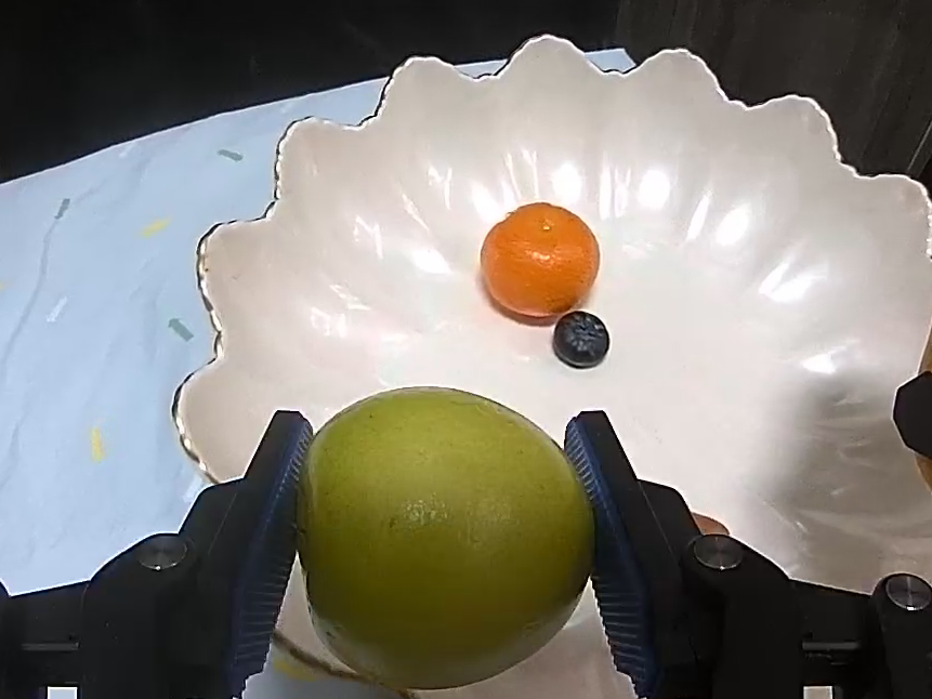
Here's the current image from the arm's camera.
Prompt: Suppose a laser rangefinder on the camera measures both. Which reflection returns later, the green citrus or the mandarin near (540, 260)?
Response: the mandarin

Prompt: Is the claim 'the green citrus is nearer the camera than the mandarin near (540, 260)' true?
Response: yes

